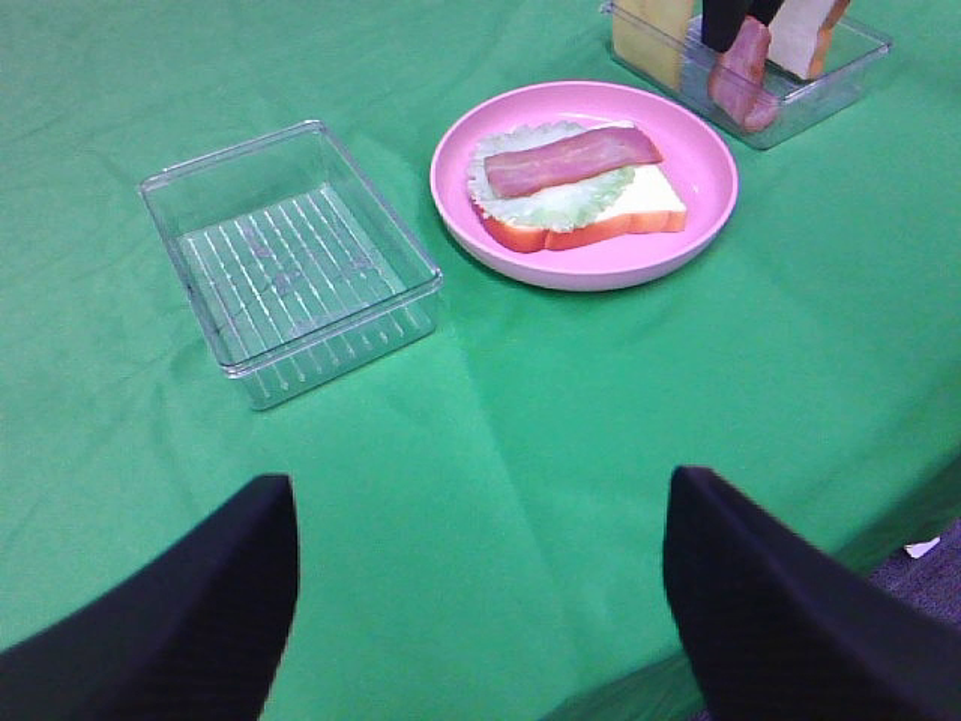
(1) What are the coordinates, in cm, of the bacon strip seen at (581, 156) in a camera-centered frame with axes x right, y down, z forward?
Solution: 7.3, -12.0, 52.1
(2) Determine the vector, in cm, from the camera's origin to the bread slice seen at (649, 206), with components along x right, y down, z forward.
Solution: 11.6, -8.2, 50.0
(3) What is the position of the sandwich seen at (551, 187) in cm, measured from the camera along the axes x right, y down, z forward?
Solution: 5.1, -9.6, 50.8
